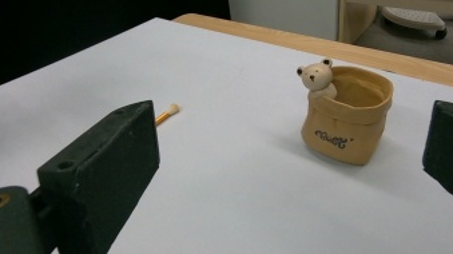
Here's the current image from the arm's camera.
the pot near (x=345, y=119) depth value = 260 millimetres
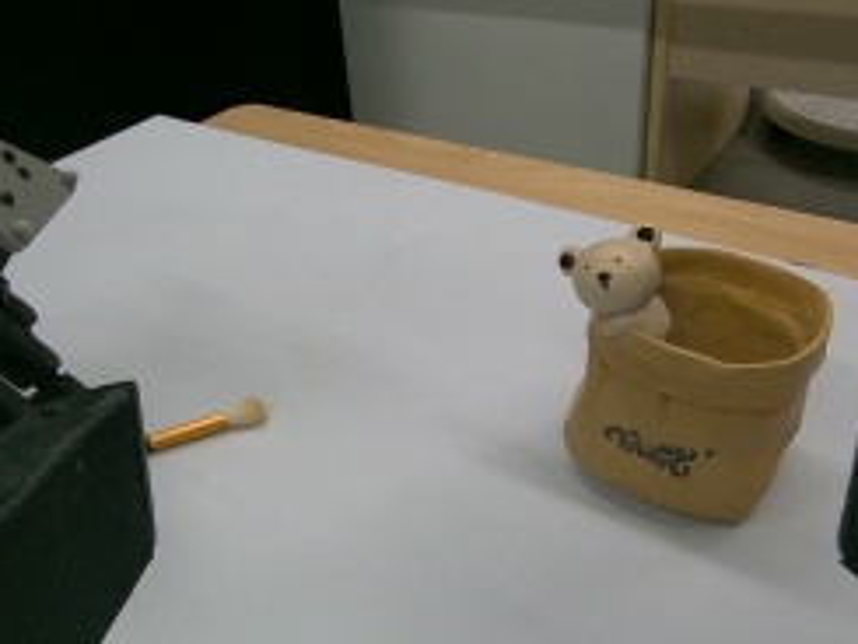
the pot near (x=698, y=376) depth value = 237 millimetres
